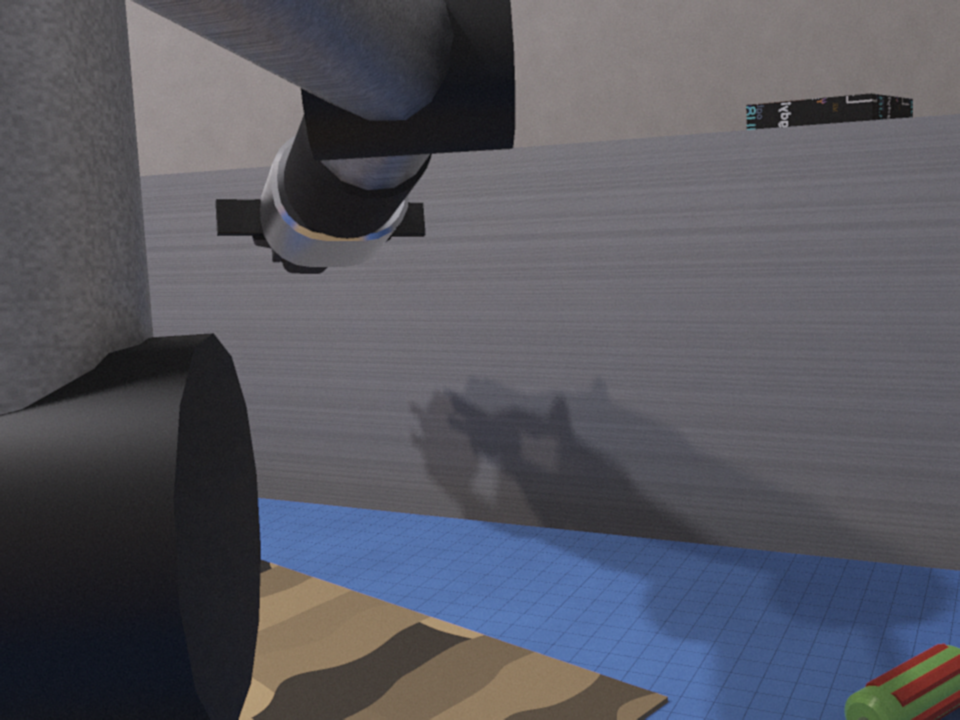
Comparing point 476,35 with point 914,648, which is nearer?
point 476,35

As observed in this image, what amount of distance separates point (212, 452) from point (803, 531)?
1.779 ft

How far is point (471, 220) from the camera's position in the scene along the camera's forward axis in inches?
28.41

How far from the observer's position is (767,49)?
2969 millimetres

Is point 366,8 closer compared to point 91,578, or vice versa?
point 91,578

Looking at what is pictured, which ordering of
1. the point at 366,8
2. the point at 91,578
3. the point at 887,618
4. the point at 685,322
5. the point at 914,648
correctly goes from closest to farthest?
the point at 91,578 < the point at 366,8 < the point at 914,648 < the point at 887,618 < the point at 685,322

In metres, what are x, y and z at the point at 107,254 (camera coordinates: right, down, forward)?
(-0.062, -0.018, 0.175)

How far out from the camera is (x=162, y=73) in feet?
8.176

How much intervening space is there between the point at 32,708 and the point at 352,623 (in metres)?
0.388

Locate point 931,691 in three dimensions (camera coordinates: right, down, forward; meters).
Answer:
(0.173, 0.127, 0.405)

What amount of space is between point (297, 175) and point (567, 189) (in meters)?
0.246

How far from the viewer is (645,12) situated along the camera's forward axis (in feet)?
9.322

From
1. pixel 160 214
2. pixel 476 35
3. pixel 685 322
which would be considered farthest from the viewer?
pixel 160 214

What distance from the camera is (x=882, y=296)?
61.0cm

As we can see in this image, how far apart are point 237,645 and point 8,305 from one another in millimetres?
73

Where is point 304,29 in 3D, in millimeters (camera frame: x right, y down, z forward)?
(-47, -88, 282)

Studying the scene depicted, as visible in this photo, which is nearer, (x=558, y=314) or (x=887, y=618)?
(x=887, y=618)

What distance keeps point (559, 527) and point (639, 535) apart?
58 millimetres

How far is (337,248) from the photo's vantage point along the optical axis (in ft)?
1.775

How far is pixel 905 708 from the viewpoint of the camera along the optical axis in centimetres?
39.4

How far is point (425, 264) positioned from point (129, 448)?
1.940 ft

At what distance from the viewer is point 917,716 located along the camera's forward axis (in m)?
0.396

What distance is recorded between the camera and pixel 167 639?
15.6 cm
